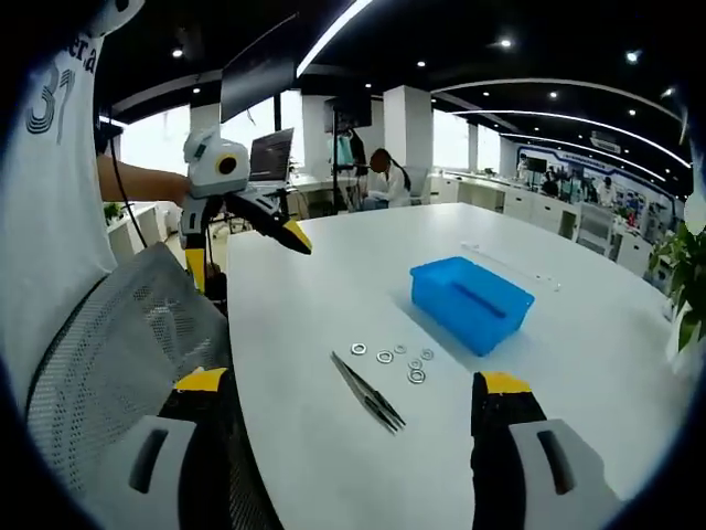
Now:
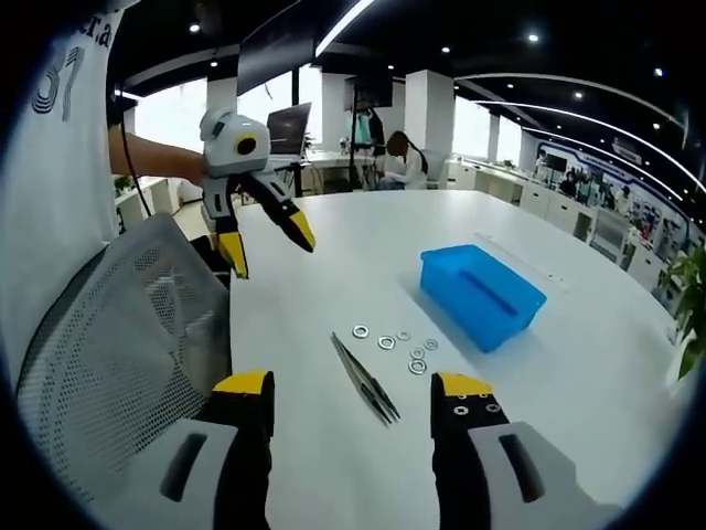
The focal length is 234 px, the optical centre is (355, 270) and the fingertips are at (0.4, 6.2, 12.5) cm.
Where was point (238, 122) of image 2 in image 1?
[219, 142]
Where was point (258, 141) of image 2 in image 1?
[239, 161]
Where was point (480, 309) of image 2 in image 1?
[471, 316]
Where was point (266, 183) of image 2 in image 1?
[252, 200]
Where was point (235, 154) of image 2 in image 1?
[217, 173]
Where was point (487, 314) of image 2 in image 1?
[478, 320]
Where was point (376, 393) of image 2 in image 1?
[379, 404]
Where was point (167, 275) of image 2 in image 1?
[162, 305]
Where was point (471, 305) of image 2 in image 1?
[462, 313]
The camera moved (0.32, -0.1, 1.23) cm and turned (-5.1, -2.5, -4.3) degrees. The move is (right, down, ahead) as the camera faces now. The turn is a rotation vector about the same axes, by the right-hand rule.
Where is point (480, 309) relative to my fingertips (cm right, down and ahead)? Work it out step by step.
In image 1: (471, 316)
Lens distortion: too large to triangulate
Depth by eye: about 23.4 cm
Right of the camera: about 14.1 cm
Down from the camera: about 4.5 cm
From the fingertips = (right, down, depth) - fingertips = (14.1, 4.5, 23.4) - (0.4, 6.2, 12.5) = (13.7, -1.7, 10.9) cm
If I closed now, would that point be between the fingertips? no
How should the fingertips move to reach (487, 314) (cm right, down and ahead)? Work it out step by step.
In image 1: (478, 320)
Lens distortion: too large to triangulate
Depth by eye: about 22.4 cm
Right of the camera: about 14.4 cm
Down from the camera: about 4.8 cm
From the fingertips = (right, down, depth) - fingertips = (14.4, 4.8, 22.4) - (0.4, 6.2, 12.5) = (14.0, -1.4, 9.9) cm
If I closed now, would that point be between the fingertips? no
